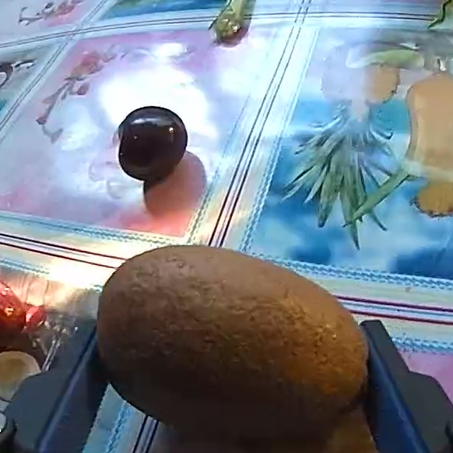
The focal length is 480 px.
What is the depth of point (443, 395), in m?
0.083
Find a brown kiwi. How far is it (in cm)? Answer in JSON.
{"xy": [226, 344], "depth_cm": 9.2}
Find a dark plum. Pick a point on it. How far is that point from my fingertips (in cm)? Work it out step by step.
Where the fingertips would meet: at (231, 342), depth ≈ 12.9 cm
Dark plum: at (151, 144), depth ≈ 16.2 cm
Forward = object depth - fingertip depth = 16.2 - 12.9 = 3.3 cm
Right of the fingertips ≈ -2.7 cm
Down from the fingertips ≈ -5.9 cm
Distance = √(forward² + right² + down²) = √(3.3² + (-2.7)² + (-5.9)²) = 7.3 cm
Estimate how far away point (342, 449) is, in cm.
10.6
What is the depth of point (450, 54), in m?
0.179
